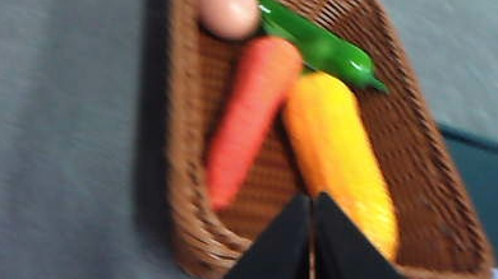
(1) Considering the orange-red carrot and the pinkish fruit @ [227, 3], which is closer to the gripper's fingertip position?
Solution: orange-red carrot
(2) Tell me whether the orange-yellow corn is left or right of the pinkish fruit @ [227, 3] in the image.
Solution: right
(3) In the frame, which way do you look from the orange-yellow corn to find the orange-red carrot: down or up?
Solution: up
